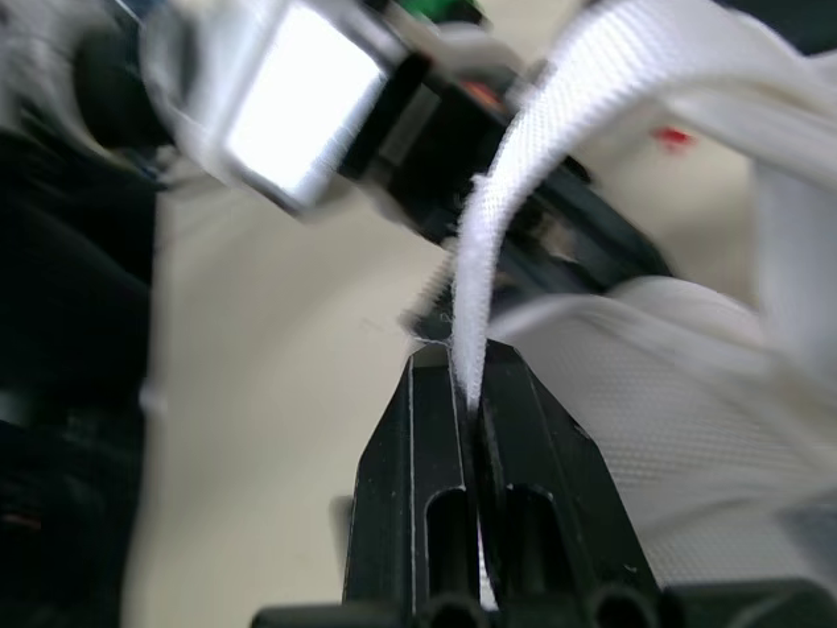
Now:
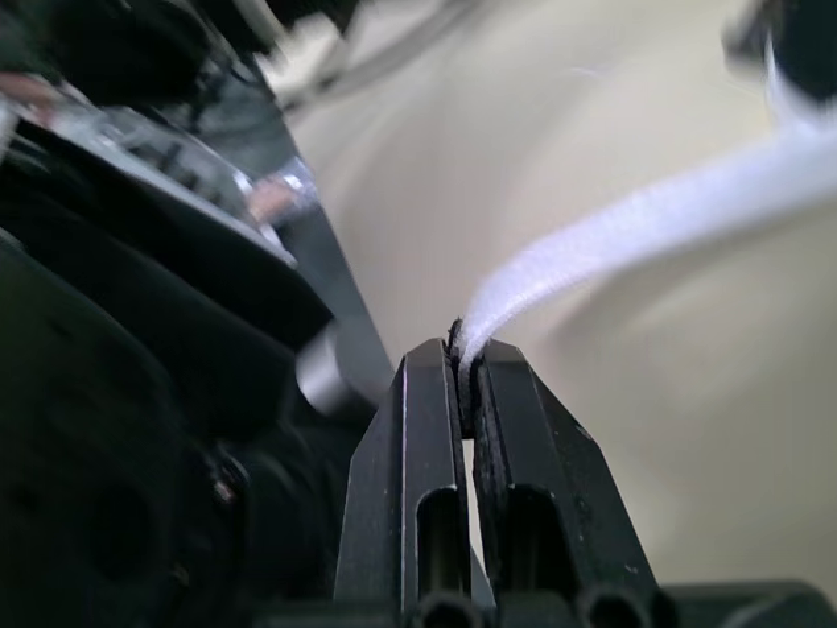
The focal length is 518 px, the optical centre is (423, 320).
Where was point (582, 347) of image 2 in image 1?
[246, 509]
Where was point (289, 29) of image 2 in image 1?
[119, 155]
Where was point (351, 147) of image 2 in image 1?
[190, 234]
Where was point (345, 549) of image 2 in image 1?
on the gripper
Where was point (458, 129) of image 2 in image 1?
[256, 265]
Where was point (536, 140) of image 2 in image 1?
[292, 309]
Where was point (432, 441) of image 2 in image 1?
on the gripper
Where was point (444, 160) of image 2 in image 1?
[238, 289]
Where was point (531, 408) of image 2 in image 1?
on the gripper
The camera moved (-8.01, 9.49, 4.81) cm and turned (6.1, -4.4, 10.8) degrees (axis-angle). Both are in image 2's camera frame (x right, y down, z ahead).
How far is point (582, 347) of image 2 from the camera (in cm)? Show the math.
In image 1: (246, 509)
Lens distortion: small
Corrected for the turn = (246, 509) rotated by (-6.1, 4.4, -10.8) degrees = (326, 597)
Disparity in x = 326 - 582 = -256 px
Pixels from centre = 326 - 423 = -97 px
Depth = (focal length * move right - pixels from centre * move ahead) / disparity = (518 * (-8.01) - (-97) * 4.81) / (-256) = (-4149.18 - (-466.57)) / (-256) = -3682.61 / (-256) = 14.4 cm
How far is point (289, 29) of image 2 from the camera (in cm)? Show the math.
In image 1: (119, 155)
Lens distortion: small
Corrected for the turn = (119, 155) rotated by (-6.1, 4.4, -10.8) degrees = (157, 271)
Disparity in y = 271 - 29 = 242 px
Pixels from centre = 271 - 320 = -49 px
Depth = (focal length * move down - pixels from centre * move ahead) / disparity = (518 * 9.49 - (-49) * 4.81) / 242 = (4915.82 - (-235.69)) / 242 = 5151.51 / 242 = 21.3 cm
